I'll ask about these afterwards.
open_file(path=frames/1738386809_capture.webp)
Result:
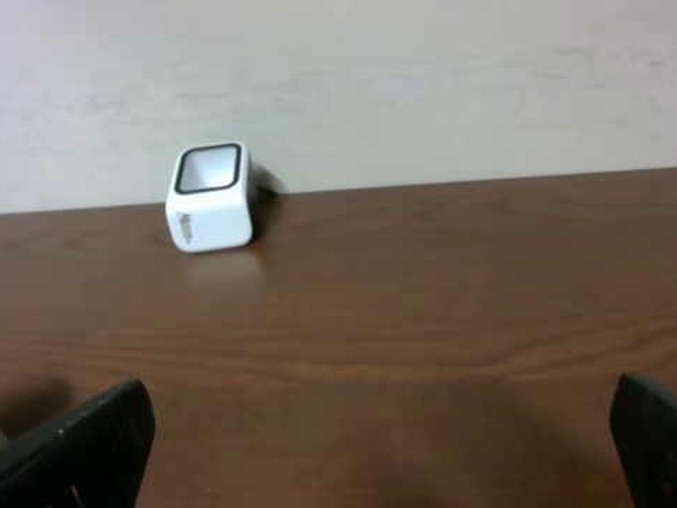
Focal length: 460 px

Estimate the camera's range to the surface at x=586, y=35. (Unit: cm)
48.4 centimeters from the camera.
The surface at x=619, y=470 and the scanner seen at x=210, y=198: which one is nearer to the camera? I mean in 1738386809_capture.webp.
It looks like the surface at x=619, y=470 is nearer.
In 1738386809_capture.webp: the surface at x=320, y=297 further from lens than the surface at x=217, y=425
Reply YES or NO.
YES
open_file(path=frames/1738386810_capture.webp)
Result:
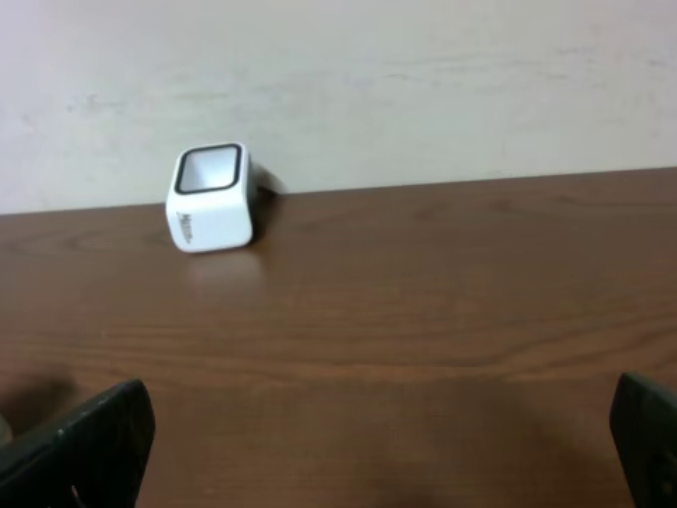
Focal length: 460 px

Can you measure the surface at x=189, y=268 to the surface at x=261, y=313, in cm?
approx 12.8 centimeters
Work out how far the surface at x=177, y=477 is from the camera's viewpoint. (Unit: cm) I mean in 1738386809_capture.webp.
Close to 27.7 centimeters.
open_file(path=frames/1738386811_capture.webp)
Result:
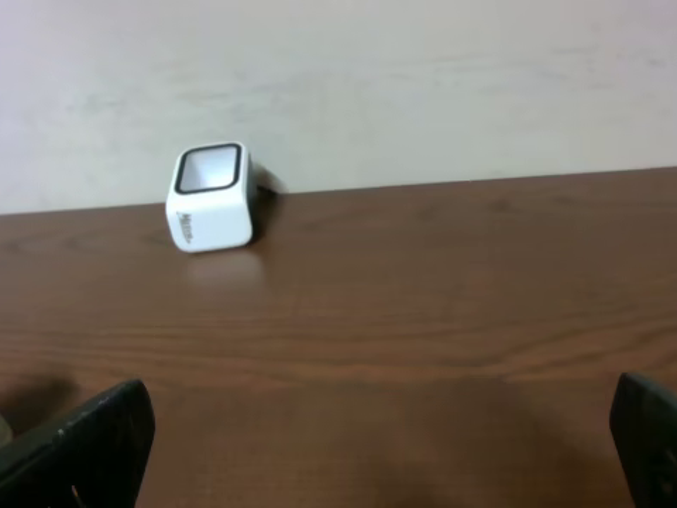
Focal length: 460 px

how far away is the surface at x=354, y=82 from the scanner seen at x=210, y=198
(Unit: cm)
Roughly 22.0 centimeters.
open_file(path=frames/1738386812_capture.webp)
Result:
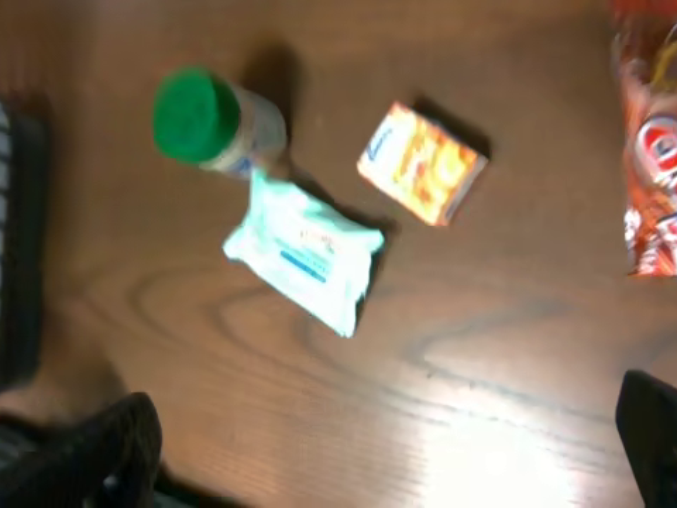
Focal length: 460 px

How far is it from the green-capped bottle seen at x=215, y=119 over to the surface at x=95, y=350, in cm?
32.5 centimeters or so.
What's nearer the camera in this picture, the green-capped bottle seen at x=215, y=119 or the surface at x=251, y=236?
The green-capped bottle seen at x=215, y=119 is in front.
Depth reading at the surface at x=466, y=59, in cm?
The depth is 30.2 centimeters.
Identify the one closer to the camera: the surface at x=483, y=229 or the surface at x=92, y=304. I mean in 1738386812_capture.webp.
Going with the surface at x=483, y=229.
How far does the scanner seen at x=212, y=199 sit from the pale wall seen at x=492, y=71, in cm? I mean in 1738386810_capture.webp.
I get 34.9 centimeters.
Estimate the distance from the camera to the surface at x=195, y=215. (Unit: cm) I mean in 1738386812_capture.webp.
About 42.9 centimeters from the camera.
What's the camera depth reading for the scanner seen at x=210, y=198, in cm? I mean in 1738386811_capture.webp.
About 48.8 centimeters.
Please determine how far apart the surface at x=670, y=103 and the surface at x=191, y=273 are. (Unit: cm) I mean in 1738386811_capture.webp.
It comes to 57.8 centimeters.
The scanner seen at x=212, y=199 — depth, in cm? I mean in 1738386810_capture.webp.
About 48.7 centimeters from the camera.
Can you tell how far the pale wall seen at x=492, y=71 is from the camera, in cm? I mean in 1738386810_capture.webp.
The camera is 51.8 centimeters from the pale wall seen at x=492, y=71.
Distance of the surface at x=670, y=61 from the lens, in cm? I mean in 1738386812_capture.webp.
23.0 centimeters from the camera.
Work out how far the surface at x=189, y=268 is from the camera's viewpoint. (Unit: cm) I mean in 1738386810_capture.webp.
49.0 centimeters from the camera.
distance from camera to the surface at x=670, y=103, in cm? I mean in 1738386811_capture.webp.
That's 50.6 centimeters.
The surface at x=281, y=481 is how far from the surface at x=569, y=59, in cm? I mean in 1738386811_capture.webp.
It's about 51.6 centimeters.
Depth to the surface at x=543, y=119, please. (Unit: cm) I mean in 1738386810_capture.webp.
53.7 centimeters.
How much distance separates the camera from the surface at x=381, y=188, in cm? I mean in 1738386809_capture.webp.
The surface at x=381, y=188 sits about 60.0 centimeters away.
